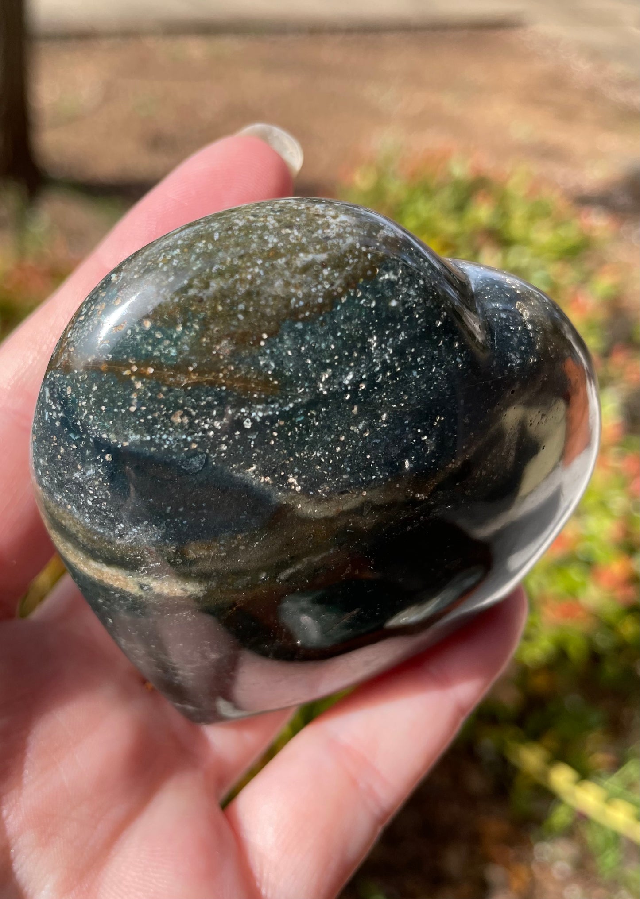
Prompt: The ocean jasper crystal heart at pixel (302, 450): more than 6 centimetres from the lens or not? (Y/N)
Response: Y.

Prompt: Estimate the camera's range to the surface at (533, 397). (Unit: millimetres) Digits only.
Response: 153

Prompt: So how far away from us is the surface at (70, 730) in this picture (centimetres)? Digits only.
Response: 17

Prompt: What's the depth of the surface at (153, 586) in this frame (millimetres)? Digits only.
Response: 151

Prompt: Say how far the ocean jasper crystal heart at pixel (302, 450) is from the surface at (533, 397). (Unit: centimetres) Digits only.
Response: 3

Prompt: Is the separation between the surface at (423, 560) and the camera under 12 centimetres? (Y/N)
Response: N.

